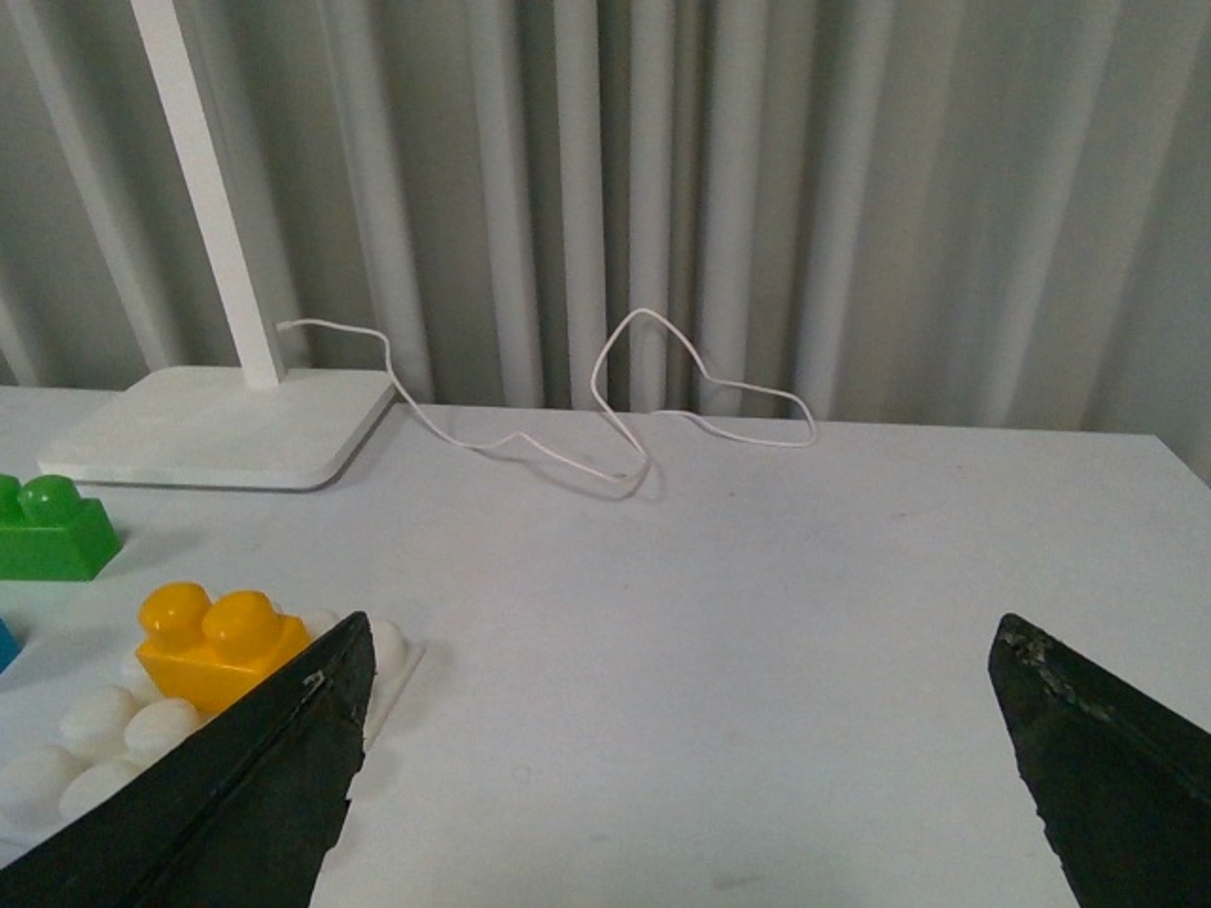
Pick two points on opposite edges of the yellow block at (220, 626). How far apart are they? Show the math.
Physical span ~ 5.8 cm
Opposite edges: (153, 678), (263, 594)
Apparent span = sqrt((263 - 153)**2 + (678 - 594)**2) = 138 px
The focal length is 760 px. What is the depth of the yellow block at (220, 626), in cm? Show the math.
Depth = focal length * physical span / apparent span = 760 * 5.8 / 138 = 31.9 cm
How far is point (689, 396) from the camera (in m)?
0.61
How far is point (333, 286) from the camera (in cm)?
63.0
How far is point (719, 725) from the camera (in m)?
0.33
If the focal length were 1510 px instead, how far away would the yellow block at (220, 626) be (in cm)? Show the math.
Depth = focal length * physical span / apparent span = 1510 * 5.8 / 138 = 63.5 cm
